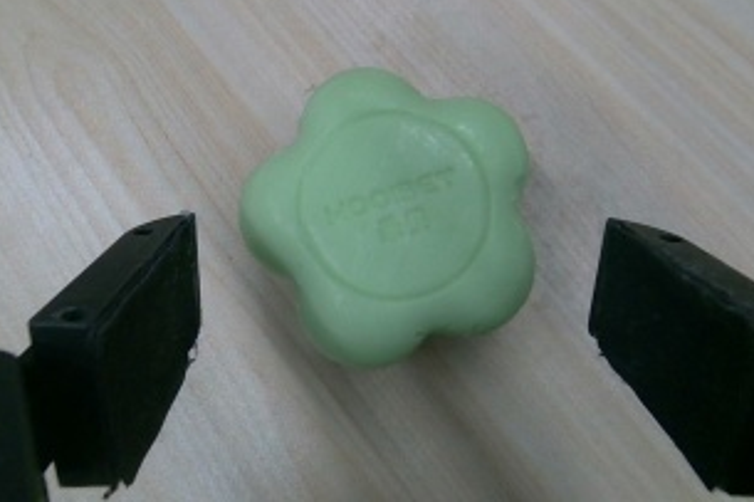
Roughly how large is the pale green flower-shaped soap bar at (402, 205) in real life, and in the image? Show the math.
Physical size ≈ 6.1 cm
Edges: (255, 253), (528, 165)
Size in pixels = √((528 - 255)² + (253 - 165)²) = 287 px
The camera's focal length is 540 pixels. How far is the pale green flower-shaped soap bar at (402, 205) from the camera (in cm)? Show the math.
Depth = focal length · physical size / size in pixels = 540 · 6.1 / 287 = 11.5 cm
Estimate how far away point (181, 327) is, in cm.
8.6
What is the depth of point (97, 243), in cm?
14.5
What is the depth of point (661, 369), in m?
0.078
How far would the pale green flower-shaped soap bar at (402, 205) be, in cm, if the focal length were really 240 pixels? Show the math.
Depth = focal length · physical size / size in pixels = 240 · 6.1 / 287 = 5.1 cm
